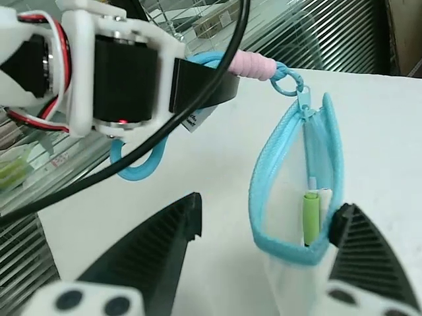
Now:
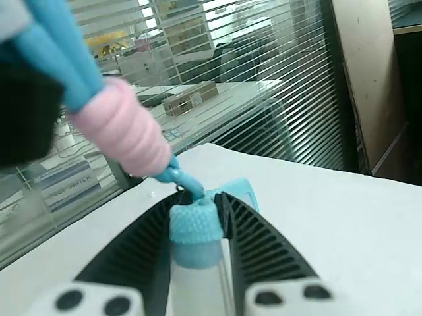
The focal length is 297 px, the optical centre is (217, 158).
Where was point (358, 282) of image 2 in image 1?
[376, 196]
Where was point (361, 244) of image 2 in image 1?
[381, 174]
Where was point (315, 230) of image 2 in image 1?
[349, 167]
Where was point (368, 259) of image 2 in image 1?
[385, 183]
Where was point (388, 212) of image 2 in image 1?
[403, 154]
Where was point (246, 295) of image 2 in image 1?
on the gripper
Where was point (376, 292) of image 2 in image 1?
[388, 201]
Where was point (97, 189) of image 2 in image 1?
hidden
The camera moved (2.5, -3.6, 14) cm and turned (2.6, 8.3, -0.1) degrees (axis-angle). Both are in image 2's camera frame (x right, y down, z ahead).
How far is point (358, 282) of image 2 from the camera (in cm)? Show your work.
Match in image 1: (376, 196)
Lens distortion: small
Corrected for the turn = (376, 196) rotated by (-2.6, -8.3, 0.1) degrees = (325, 207)
Parallax in y = 207 - 282 = -75 px
Pixels from centre = 207 - 158 = 49 px
Depth = (focal length * move down - pixels from centre * move ahead) / parallax = (297 * (-3.6) - 49 * 14) / (-75) = (-1069.2 - 686) / (-75) = -1755.2 / (-75) = 23.4 cm
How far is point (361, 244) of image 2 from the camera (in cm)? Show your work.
Match in image 1: (381, 174)
Lens distortion: small
Corrected for the turn = (381, 174) rotated by (-2.6, -8.3, 0.1) degrees = (329, 186)
Parallax in y = 186 - 244 = -58 px
Pixels from centre = 186 - 158 = 28 px
Depth = (focal length * move down - pixels from centre * move ahead) / parallax = (297 * (-3.6) - 28 * 14) / (-58) = (-1069.2 - 392) / (-58) = -1461.2 / (-58) = 25.2 cm
